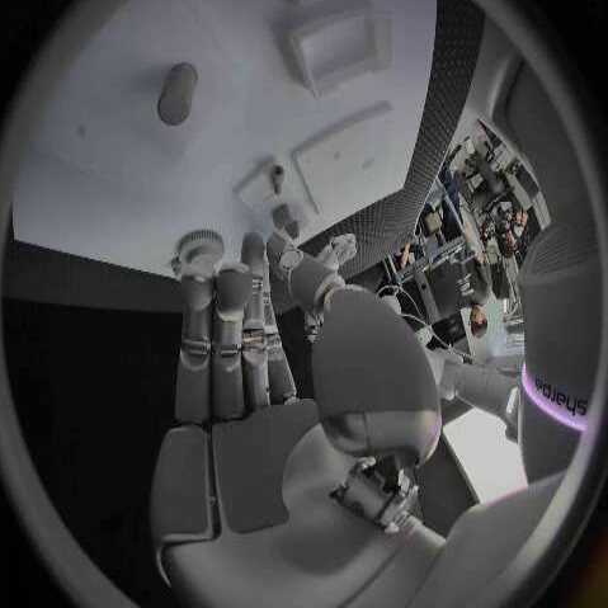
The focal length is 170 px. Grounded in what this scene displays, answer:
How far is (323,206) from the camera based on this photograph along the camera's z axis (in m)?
0.234

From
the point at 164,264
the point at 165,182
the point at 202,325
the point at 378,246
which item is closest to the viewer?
the point at 202,325

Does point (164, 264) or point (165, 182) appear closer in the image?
point (165, 182)

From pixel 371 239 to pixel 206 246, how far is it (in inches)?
15.82

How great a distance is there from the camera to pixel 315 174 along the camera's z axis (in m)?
0.171

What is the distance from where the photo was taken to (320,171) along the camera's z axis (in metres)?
0.170

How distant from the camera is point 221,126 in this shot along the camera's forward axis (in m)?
0.093

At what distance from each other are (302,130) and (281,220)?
0.087m

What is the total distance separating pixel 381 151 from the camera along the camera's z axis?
165 mm

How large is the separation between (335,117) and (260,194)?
99 millimetres

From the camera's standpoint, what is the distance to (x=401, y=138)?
6.00 inches

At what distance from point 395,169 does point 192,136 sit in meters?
0.253

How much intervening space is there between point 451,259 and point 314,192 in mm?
1532

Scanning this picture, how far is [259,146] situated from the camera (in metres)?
0.123

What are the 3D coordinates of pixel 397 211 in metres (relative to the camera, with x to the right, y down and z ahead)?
(0.218, -0.171, 0.341)

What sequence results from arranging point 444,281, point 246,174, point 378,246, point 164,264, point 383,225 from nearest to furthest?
point 246,174 < point 164,264 < point 383,225 < point 378,246 < point 444,281

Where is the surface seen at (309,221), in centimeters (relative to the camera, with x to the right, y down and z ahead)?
(0.8, -10.2, 25.4)

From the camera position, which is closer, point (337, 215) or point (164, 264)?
point (164, 264)

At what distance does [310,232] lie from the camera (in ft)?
0.958

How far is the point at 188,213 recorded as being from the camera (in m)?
0.147

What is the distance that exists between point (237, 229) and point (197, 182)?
84mm

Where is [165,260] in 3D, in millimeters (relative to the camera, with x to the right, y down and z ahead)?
(-186, -47, 182)
